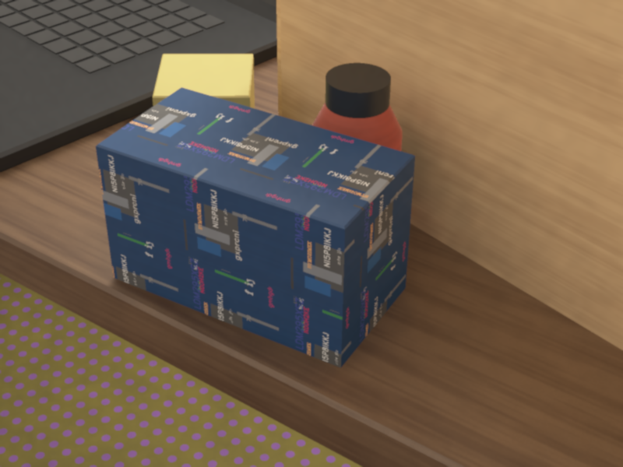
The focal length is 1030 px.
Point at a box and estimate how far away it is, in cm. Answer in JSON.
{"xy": [258, 220], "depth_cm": 42.5}
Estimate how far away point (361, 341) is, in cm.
45.9
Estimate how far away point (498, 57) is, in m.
0.445
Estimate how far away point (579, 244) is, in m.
0.452
